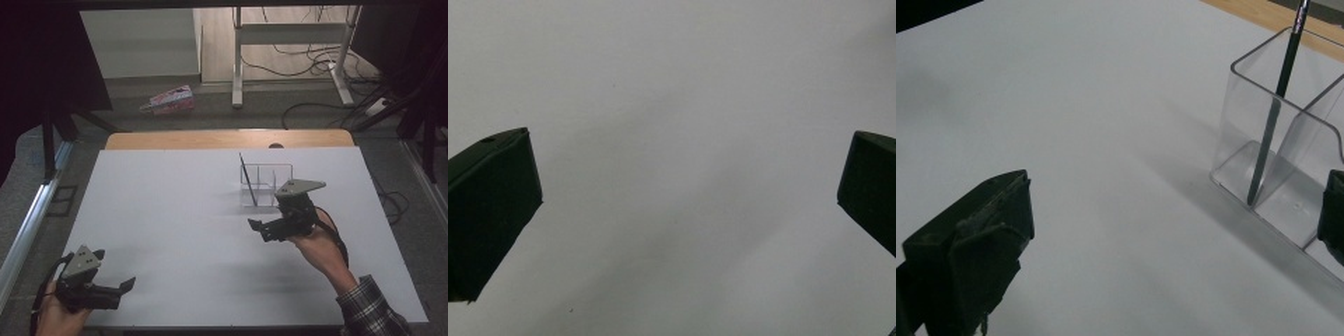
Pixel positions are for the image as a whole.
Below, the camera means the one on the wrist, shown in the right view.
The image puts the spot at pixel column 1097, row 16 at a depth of 39.8 centimeters.
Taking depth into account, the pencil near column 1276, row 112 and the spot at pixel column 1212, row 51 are 21.7 centimeters apart.
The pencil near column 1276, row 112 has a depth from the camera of 14.4 centimeters.
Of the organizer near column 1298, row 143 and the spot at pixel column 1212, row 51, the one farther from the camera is the spot at pixel column 1212, row 51.
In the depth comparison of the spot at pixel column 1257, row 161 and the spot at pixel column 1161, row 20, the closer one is the spot at pixel column 1257, row 161.
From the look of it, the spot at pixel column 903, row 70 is 36.5 centimeters from the camera.
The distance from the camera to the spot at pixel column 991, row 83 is 33.7 centimeters.
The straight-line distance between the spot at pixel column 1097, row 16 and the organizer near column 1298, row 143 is 33.5 centimeters.
